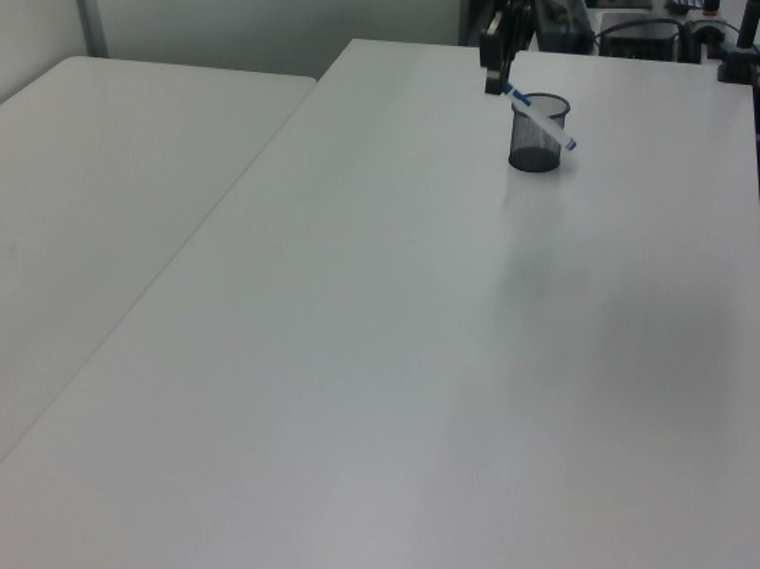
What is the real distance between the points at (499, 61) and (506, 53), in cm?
2.4
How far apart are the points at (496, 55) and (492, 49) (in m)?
0.010
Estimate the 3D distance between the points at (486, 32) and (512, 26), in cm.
4.6
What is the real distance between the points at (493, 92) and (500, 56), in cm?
6.3
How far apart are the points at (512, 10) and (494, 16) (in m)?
0.025
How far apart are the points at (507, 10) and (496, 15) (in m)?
0.015
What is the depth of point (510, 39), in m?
1.091
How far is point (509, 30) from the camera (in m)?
1.087
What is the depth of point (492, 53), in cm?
107.9
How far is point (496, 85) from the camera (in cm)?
112.7
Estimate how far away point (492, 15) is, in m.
1.067
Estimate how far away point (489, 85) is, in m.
1.131
